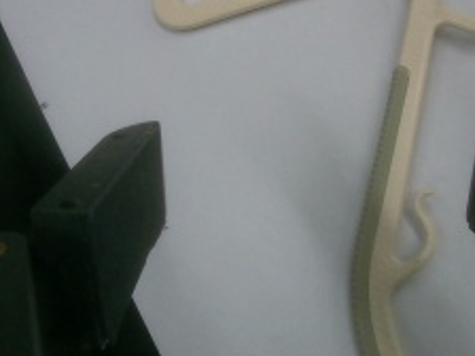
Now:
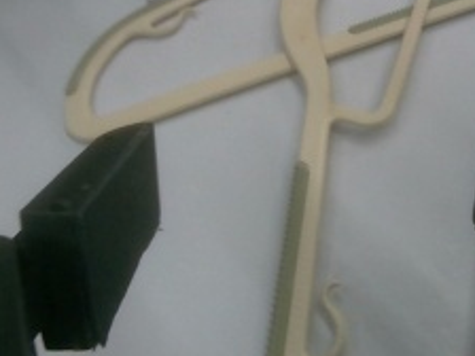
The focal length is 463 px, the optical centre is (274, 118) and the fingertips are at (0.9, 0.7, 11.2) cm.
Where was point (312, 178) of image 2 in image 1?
[412, 85]
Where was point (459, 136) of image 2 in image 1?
out of view
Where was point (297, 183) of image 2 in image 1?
[396, 89]
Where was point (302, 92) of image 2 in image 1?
out of view
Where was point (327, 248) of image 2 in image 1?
[422, 159]
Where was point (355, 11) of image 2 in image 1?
out of view
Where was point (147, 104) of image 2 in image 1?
out of view
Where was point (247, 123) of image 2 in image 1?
[343, 21]
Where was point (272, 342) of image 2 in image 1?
[361, 241]
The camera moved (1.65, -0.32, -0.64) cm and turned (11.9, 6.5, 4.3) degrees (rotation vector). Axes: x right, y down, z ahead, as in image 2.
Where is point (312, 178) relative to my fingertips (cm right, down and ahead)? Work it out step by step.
In image 1: (412, 85)
Lens distortion: small
With the camera's turn undone = (412, 85) rotated by (-11.9, -6.5, -4.3) degrees = (358, 173)
Disparity in x = 358 - 312 = 46 px
Pixels from centre = 358 - 274 = 84 px
Depth = (focal length × move right - pixels from centre × move ahead) / disparity = (463 × 1.65 - 84 × (-0.64)) / 46 = (763.95 - (-53.76)) / 46 = 817.71 / 46 = 17.8 cm
Right of the camera = (x - centre x) × depth / focal length = (312 - 274) × 17.8 / 463 = 1.5 cm
Down from the camera = (y - centre y) × depth / focal length = (178 - 118) × 17.8 / 463 = 2.3 cm
From the fingertips = (right, down, depth) - fingertips = (1.5, 2.3, 17.8) - (0.9, 0.7, 11.2) = (0.6, 1.6, 6.6) cm
If I closed now, would that point be between the fingertips? no
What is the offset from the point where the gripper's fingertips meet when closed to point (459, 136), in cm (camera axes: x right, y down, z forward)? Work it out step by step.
In image 1: out of view, so can't triangulate
Depth by eye ≈ 18.5 cm
Right of the camera = (x - centre x) × depth / focal length = (459 - 274) × 18.5 / 463 = 7.4 cm
Down from the camera = (y - centre y) × depth / focal length = (136 - 118) × 18.5 / 463 = 0.7 cm
From the fingertips = (right, down, depth) - fingertips = (7.4, 0.7, 18.5) - (0.9, 0.7, 11.2) = (6.5, 0.0, 7.3) cm
If I closed now, would that point be between the fingertips? no
